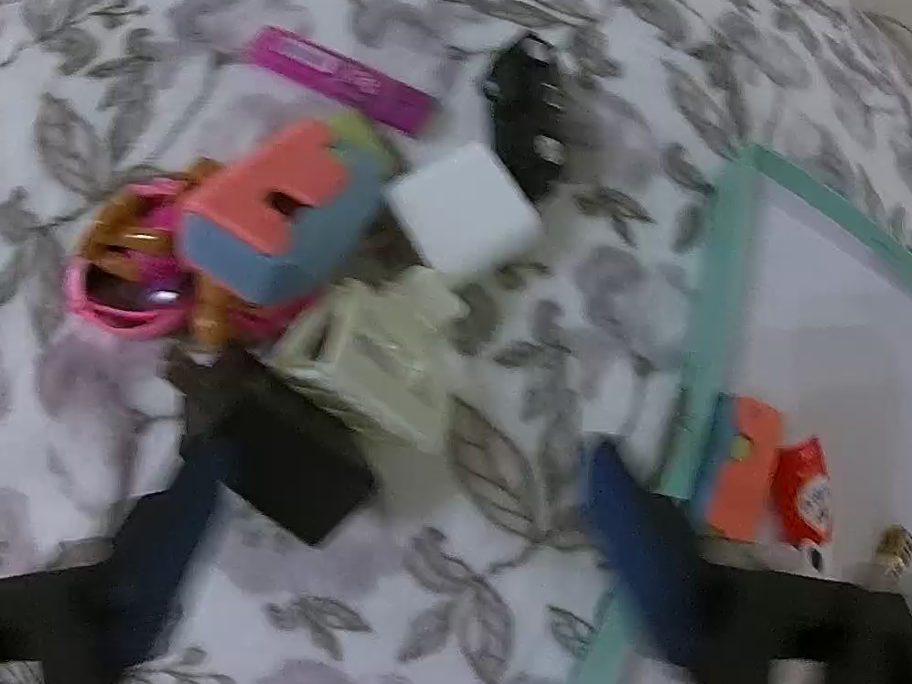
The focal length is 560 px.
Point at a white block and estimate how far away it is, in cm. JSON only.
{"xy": [463, 207], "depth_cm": 18.4}
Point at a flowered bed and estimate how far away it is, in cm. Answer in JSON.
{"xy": [37, 33], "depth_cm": 20.9}
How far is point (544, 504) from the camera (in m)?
0.19
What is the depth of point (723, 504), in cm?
17.2
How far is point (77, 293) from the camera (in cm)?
17.2
